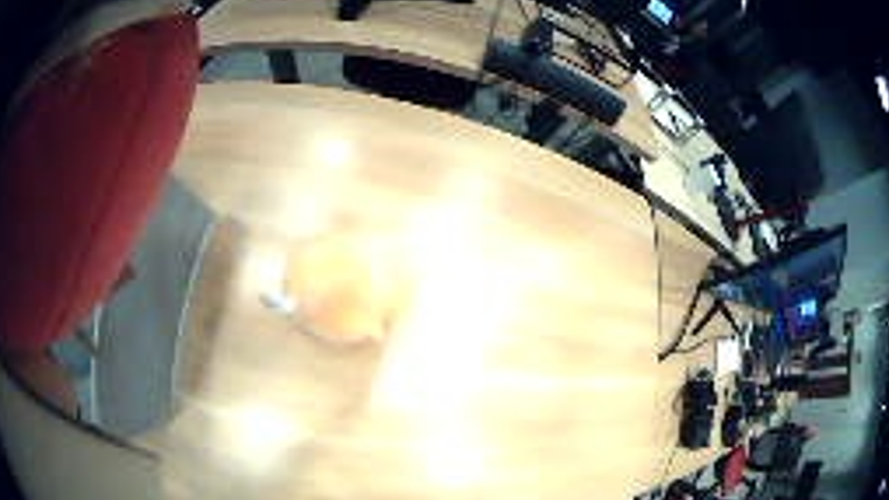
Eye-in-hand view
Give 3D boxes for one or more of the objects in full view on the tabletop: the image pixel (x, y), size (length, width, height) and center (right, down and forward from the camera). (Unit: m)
orange round object: [344, 288]; [0.125, 0.111, 0.102]; [-0.109, 0.046, 0.285] m

